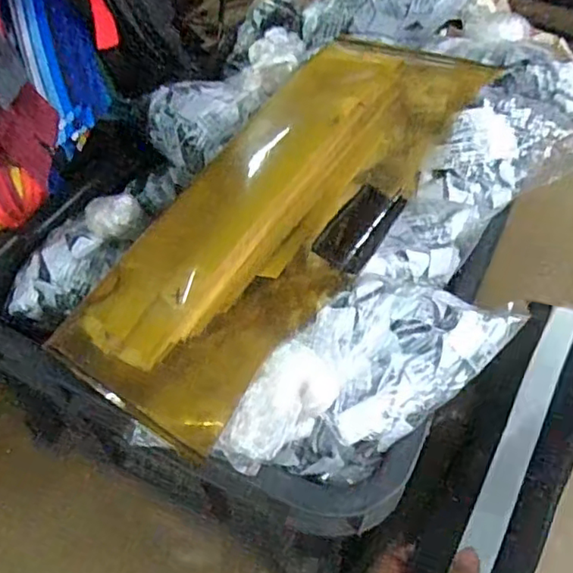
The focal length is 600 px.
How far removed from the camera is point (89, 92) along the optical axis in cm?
45.7

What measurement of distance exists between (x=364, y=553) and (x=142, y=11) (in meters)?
0.486

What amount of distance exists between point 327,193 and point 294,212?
0.105 feet

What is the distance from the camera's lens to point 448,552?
1.463ft

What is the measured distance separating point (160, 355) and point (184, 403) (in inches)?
1.37

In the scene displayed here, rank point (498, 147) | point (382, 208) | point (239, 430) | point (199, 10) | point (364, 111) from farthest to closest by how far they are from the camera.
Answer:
point (199, 10)
point (498, 147)
point (364, 111)
point (382, 208)
point (239, 430)

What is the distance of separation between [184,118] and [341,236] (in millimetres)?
184

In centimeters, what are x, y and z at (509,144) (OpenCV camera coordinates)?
(17.9, -11.4, 47.7)

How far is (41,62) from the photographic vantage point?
1.407 ft

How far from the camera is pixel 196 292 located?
1.227ft

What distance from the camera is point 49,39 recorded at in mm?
435

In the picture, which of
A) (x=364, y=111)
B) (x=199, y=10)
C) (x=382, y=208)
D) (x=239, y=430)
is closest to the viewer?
(x=239, y=430)

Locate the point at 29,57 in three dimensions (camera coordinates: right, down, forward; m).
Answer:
(-0.183, -0.162, 0.423)

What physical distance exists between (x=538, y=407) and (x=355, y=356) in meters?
0.246

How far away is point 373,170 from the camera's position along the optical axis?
18.70 inches

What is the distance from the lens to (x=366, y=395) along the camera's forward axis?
347 millimetres

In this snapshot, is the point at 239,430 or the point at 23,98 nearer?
the point at 239,430

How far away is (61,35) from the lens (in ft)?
1.445

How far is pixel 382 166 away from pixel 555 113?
17.6cm

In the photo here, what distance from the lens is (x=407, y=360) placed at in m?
0.352

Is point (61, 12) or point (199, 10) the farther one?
point (199, 10)

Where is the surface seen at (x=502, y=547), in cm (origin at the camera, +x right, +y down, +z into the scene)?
(16.0, 19.4, 44.2)

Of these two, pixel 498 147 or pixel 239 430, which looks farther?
pixel 498 147
